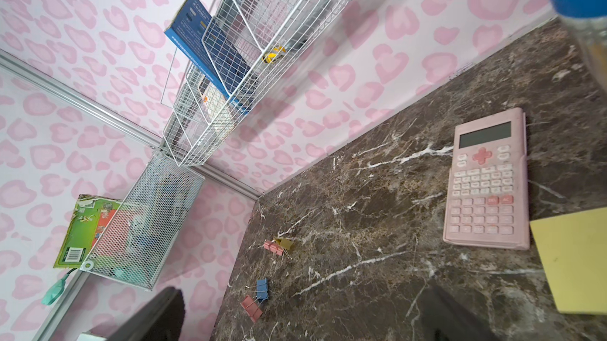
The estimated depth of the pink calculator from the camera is 28.3 centimeters.
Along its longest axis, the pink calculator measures 16.0 centimeters.
